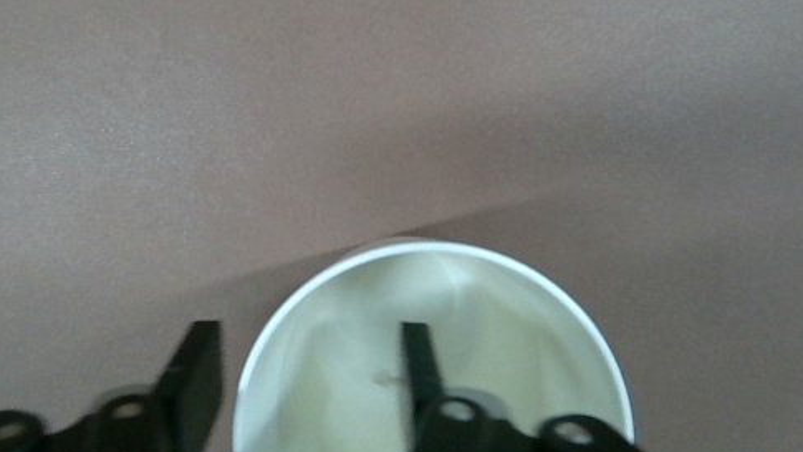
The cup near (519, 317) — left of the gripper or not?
No
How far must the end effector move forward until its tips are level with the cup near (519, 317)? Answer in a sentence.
Counting only the direction the gripper points, the cup near (519, 317) is ahead of the jaw tips by 1.8 centimeters.
